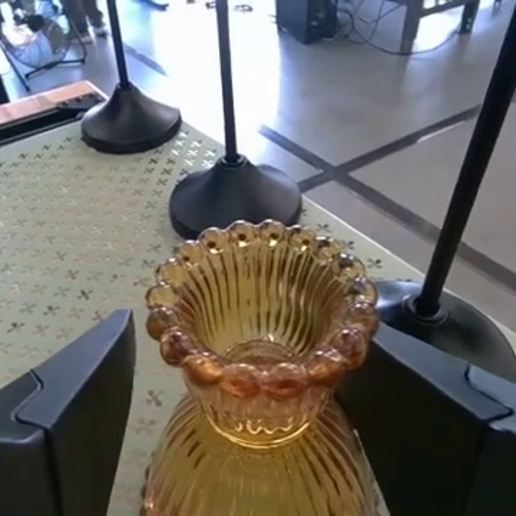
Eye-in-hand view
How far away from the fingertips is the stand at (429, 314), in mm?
About 73 mm.

